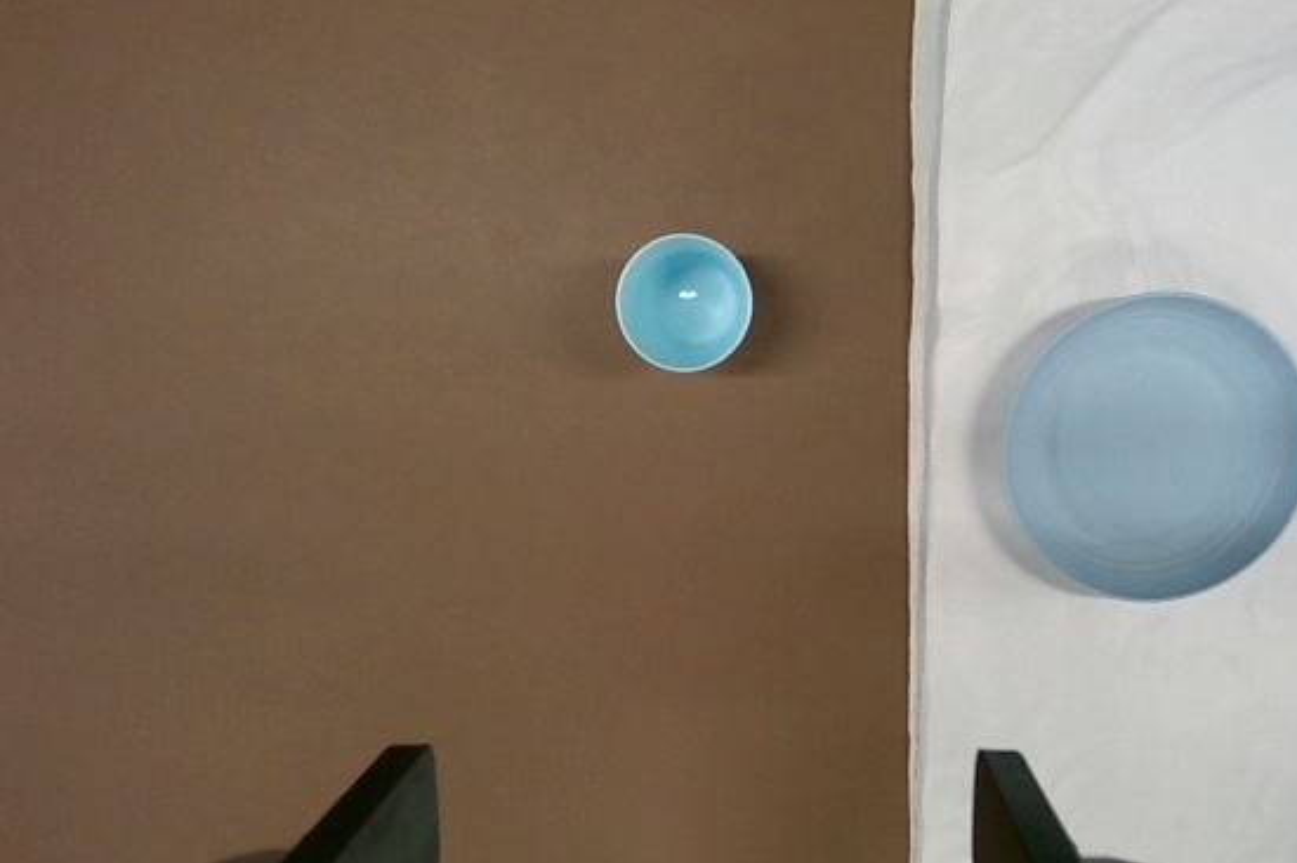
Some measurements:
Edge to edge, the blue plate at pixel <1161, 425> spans 7.8 in.
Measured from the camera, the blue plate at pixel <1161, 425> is 23.2 in away.
